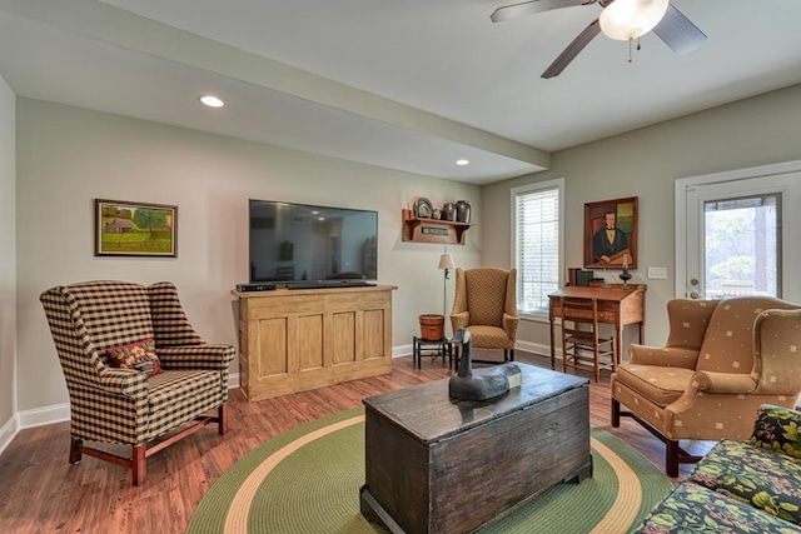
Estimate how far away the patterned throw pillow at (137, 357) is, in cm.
234.3
